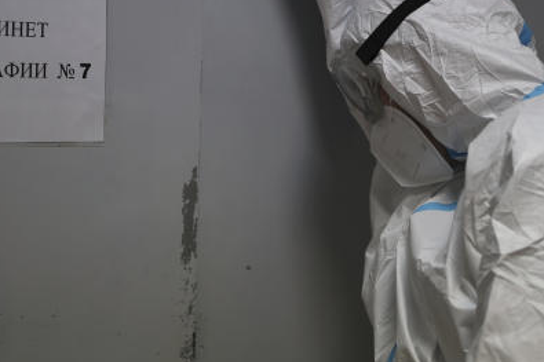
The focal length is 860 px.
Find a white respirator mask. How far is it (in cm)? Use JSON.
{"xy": [406, 150], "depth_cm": 106.4}
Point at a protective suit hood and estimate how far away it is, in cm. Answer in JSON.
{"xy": [445, 47], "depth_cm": 94.7}
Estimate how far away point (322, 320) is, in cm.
125.1
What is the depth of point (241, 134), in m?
1.196
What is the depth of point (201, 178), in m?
1.170
